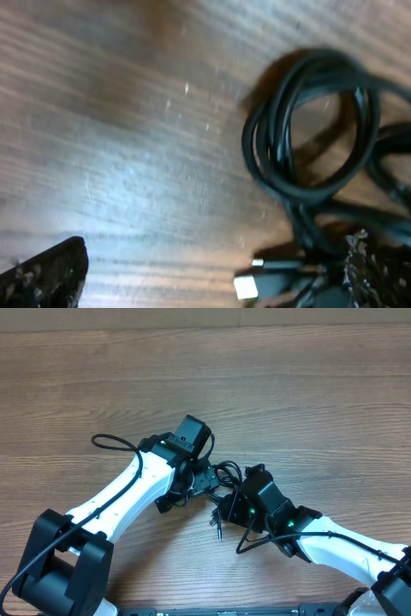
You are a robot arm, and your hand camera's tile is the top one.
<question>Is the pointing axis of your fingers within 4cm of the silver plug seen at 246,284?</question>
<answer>No.</answer>
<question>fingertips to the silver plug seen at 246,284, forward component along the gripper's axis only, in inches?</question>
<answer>Roughly 1.9in.</answer>
